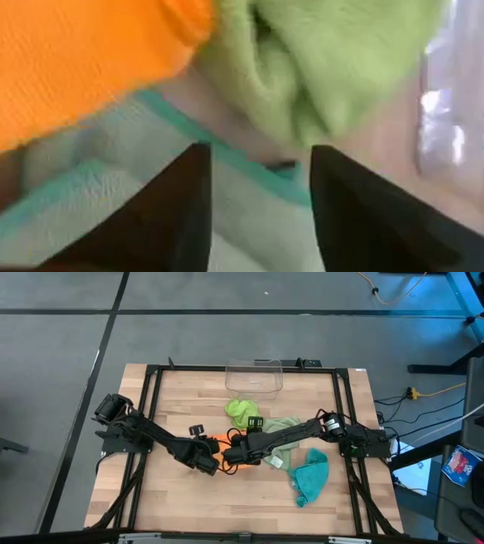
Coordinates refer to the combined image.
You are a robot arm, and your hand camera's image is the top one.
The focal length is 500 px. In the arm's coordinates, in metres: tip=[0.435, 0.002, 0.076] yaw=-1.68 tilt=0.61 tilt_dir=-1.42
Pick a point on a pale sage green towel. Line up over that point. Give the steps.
Pale sage green towel: at (103, 191)
Going straight down, the gripper lands at: (126, 96)
Offset right in the image ≈ -0.015 m
Offset up in the image ≈ -0.027 m
Image right, in the arm's axes = (cos(yaw), sin(yaw)) = (cos(-1.68), sin(-1.68)) = (-0.109, -0.994)
Image up, in the arm's axes = (-sin(yaw), cos(yaw)) = (0.994, -0.109)
Move = offset right × image right + offset up × image up = -0.015 × (-0.109, -0.994) + (-0.027) × (0.994, -0.109) = (-0.025, 0.018) m
Target = tip + move = (0.435, 0.002) + (-0.025, 0.018) = (0.410, 0.020) m
Distance to move = √((-0.025)² + 0.018²) = 0.031 m
Lined up before moving (within 0.02 m)? 0.031 ≥ 0.02, so no
